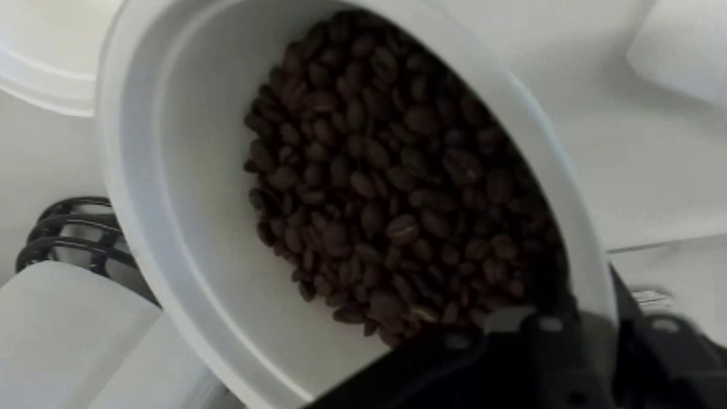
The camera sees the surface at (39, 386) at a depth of 32.5 cm.
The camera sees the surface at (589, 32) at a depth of 22.3 cm.
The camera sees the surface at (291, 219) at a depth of 20.5 cm.
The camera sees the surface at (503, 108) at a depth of 12.2 cm.
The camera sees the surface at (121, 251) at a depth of 37.7 cm.
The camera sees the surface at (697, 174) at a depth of 23.9 cm.
